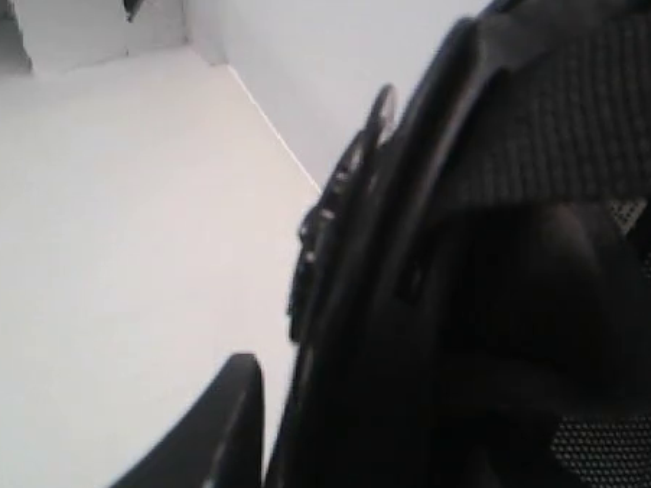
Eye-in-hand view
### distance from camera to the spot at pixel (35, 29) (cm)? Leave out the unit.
190.5

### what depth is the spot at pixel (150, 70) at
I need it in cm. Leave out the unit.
196.6

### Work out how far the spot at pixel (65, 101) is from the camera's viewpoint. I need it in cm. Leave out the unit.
182.5

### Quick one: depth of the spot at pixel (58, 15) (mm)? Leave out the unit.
1909

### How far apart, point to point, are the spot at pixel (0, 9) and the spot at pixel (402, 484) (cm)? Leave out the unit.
256.6

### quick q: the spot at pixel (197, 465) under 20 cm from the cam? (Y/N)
Y

